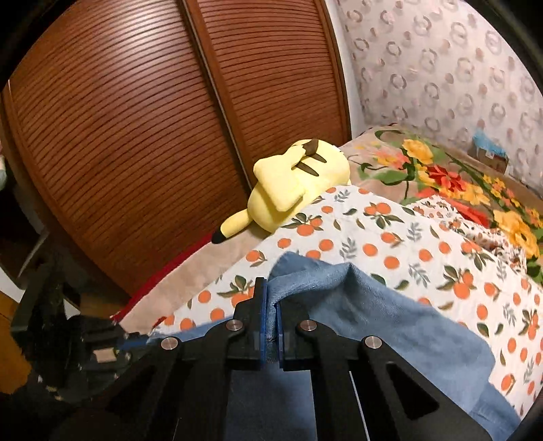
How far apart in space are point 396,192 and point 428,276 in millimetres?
583

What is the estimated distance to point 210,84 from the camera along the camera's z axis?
0.561 meters

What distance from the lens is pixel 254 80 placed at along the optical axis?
2.038 ft

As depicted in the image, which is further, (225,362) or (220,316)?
(220,316)

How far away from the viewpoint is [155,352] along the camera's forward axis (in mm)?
60

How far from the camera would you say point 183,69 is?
1.569ft

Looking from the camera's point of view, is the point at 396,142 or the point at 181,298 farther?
the point at 396,142

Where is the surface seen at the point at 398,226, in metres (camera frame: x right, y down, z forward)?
(0.178, -0.008, 0.253)

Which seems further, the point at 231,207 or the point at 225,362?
the point at 231,207

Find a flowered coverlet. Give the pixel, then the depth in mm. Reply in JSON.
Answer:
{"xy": [441, 176], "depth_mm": 687}

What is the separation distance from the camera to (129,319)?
51.6cm

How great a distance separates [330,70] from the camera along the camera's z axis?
812 mm

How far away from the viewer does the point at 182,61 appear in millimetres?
459

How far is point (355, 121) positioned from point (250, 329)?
2325mm

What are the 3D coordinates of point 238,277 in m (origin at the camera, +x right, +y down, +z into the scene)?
(-0.040, 0.060, 0.271)

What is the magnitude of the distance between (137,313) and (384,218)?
68.2 centimetres

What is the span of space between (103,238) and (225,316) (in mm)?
584

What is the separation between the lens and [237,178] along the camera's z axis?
2.634 ft
